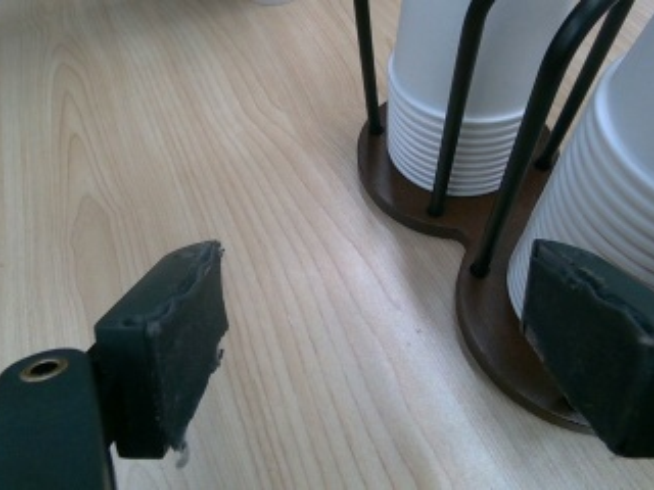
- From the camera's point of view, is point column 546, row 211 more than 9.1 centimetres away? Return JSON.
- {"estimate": true}
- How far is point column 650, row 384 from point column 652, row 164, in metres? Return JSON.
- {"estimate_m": 0.061}
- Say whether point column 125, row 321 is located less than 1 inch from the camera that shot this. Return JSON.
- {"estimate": false}
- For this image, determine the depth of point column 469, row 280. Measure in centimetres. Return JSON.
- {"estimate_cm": 19.8}
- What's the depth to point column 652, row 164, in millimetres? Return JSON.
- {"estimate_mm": 100}
